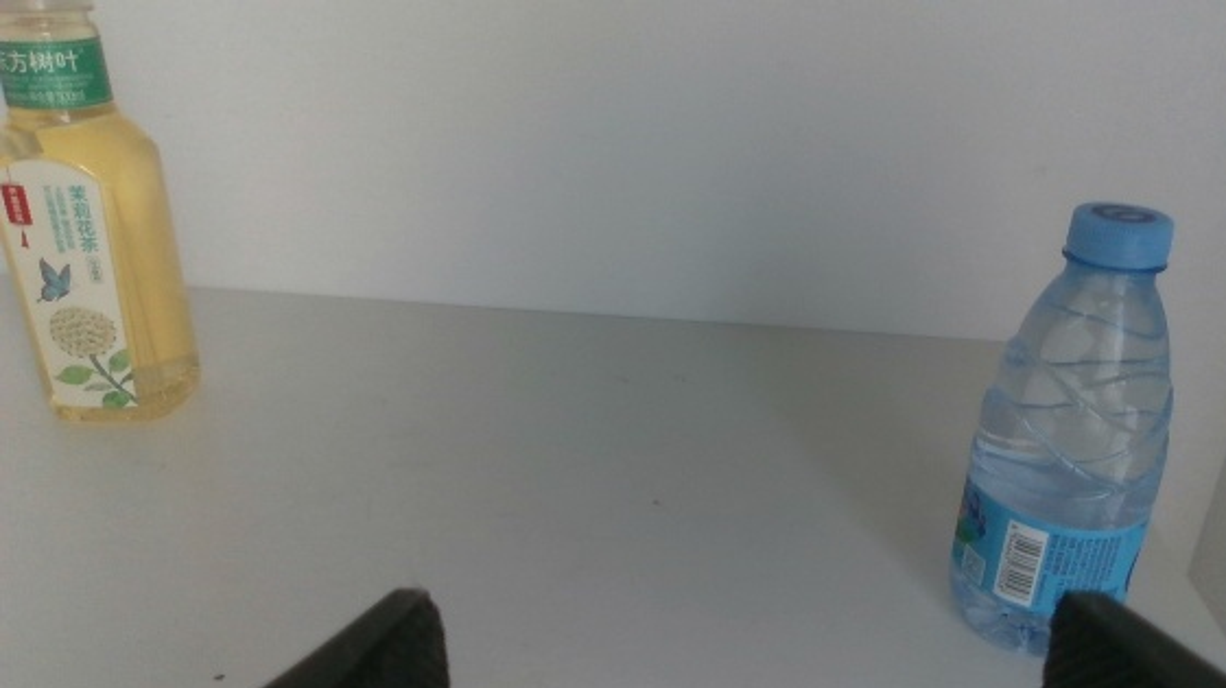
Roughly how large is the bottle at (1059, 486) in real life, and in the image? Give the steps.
True size ≈ 16.3 cm
Edge pixels: (1019, 649), (1130, 206)
Size in pixels = √((1130 - 1019)² + (649 - 206)²) = 457 px
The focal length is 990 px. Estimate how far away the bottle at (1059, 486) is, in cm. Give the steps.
Depth = focal length × true size / size in pixels = 990 × 16.3 / 457 = 35.3 cm
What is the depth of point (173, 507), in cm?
42.5
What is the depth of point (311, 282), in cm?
64.4
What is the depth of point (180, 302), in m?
0.491
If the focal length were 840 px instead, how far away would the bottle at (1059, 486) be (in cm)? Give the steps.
Depth = focal length × true size / size in pixels = 840 × 16.3 / 457 = 30.0 cm
